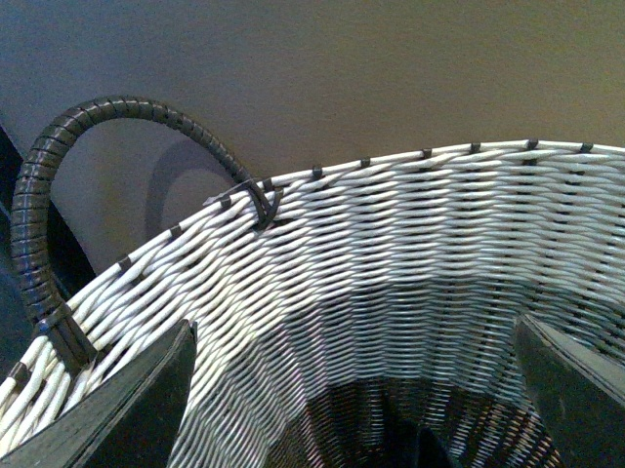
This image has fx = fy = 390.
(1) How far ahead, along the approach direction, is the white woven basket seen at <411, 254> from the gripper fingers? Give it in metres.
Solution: 0.191 m
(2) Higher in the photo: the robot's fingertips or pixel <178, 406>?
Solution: The robot's fingertips
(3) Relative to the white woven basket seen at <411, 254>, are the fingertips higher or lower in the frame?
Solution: Lower
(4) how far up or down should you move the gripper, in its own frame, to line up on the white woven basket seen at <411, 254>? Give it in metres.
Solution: Down: 0.100 m
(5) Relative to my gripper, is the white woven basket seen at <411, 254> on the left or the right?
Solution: Right
